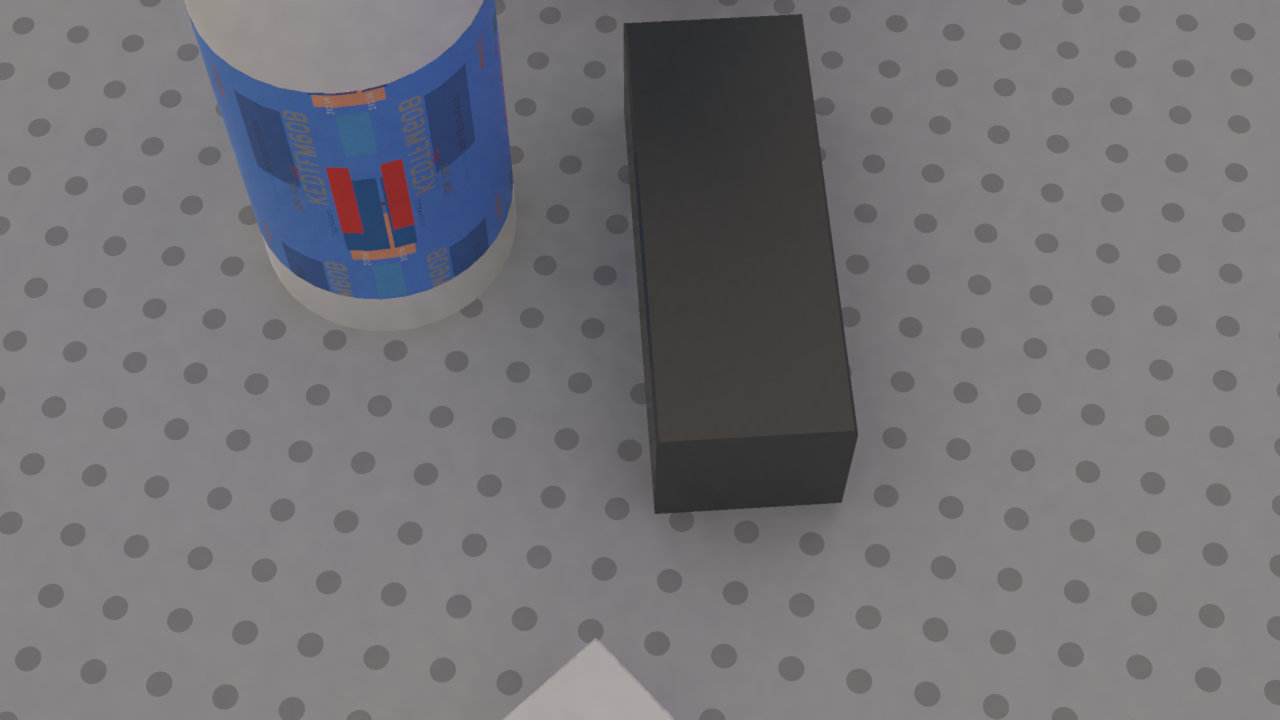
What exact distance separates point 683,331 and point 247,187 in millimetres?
100

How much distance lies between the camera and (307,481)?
414 mm

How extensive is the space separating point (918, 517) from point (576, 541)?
0.074m

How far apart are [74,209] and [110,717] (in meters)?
0.126

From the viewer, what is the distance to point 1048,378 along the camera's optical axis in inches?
16.77

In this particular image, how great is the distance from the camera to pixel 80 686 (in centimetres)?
39.2

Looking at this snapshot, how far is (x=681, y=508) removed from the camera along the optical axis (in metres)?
0.408

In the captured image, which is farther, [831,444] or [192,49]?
[192,49]

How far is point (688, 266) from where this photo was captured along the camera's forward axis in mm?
398

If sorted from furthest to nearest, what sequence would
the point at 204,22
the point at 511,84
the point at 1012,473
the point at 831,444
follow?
the point at 511,84
the point at 1012,473
the point at 831,444
the point at 204,22

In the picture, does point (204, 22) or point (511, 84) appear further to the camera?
point (511, 84)

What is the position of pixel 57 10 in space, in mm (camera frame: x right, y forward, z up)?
(-146, 473, 88)

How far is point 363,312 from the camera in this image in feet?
1.390

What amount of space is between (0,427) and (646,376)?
0.144 m

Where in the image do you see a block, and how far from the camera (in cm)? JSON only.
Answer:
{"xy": [735, 267], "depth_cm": 39.8}

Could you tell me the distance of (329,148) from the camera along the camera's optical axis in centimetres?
36.6

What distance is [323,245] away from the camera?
400 mm

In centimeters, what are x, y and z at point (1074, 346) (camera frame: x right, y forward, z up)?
(9.9, 43.0, 0.3)
